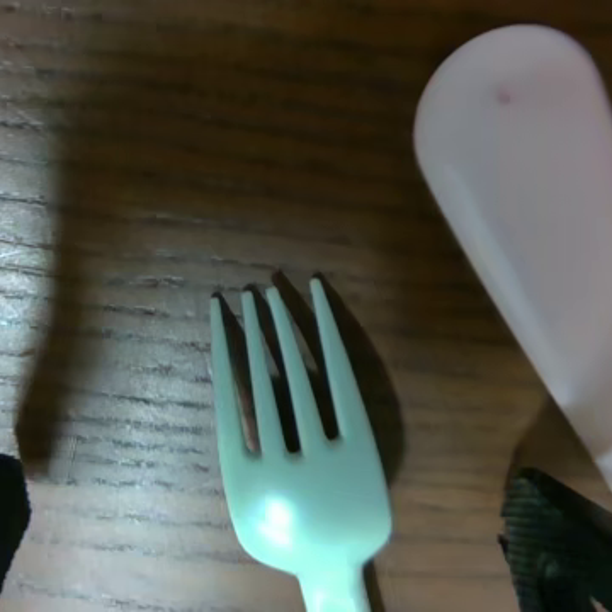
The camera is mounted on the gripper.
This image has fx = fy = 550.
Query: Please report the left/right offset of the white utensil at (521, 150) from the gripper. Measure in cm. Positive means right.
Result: +3.4
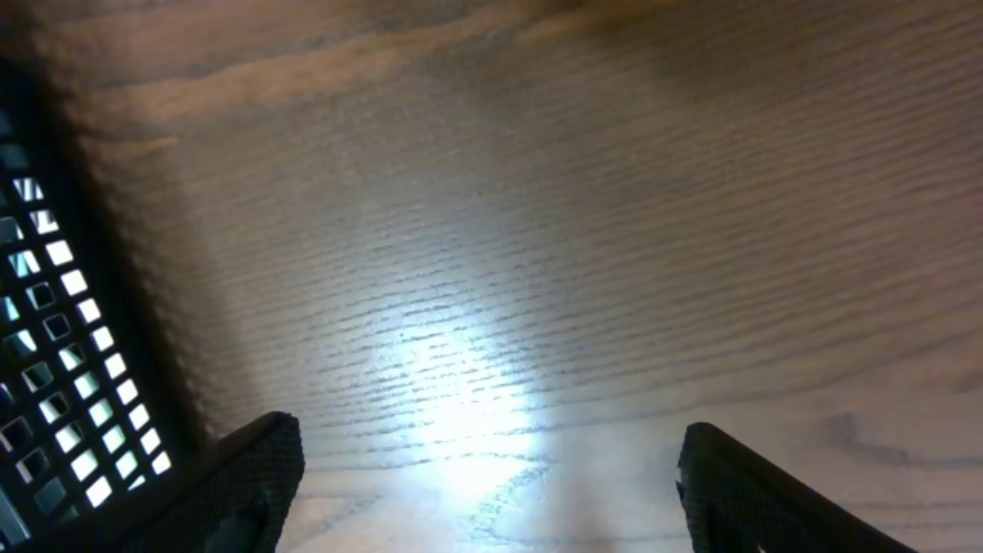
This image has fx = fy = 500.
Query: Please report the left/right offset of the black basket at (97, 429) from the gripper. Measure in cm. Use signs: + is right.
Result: -14.7
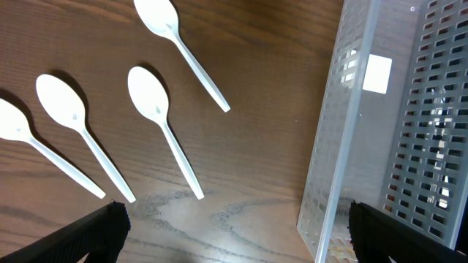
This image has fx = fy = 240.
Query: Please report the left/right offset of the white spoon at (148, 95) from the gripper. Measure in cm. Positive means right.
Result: -9.8
